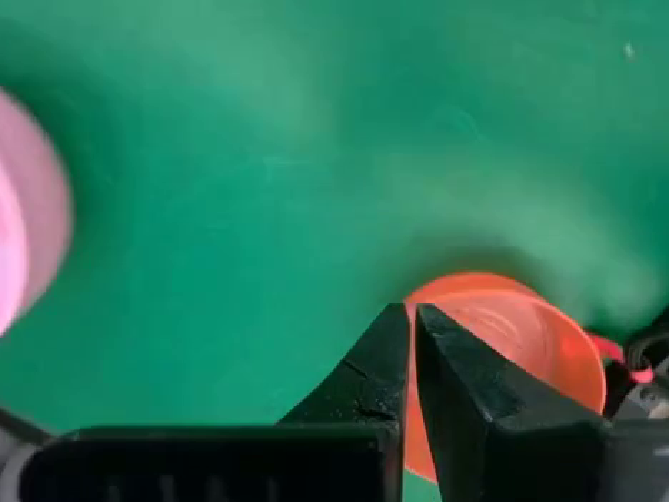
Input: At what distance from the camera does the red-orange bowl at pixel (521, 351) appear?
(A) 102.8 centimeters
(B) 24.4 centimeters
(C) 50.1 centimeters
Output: (B) 24.4 centimeters
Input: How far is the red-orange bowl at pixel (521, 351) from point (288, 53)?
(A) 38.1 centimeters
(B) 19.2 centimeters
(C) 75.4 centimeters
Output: (B) 19.2 centimeters
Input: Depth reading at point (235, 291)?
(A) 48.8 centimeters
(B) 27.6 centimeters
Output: (B) 27.6 centimeters
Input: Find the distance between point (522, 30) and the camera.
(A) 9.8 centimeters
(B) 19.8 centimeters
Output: (B) 19.8 centimeters
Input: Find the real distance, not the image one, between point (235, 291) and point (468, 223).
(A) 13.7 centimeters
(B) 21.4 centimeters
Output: (A) 13.7 centimeters
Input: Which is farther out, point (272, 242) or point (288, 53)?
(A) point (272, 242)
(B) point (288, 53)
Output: (A) point (272, 242)
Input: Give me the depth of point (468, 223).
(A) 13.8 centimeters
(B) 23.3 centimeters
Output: (B) 23.3 centimeters
